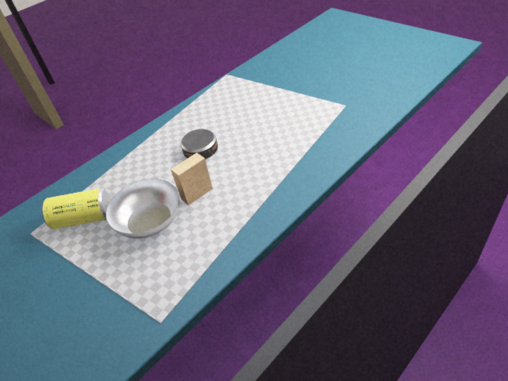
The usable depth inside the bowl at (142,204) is 43 mm.
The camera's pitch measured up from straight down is 45 degrees.
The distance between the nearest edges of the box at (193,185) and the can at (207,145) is 75 mm.
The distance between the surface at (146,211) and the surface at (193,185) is 116 mm.
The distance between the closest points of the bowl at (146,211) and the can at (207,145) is 114 mm.
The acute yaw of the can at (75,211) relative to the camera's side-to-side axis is 8 degrees.
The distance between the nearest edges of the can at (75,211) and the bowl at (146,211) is 8 mm.
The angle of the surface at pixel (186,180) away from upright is 0 degrees.
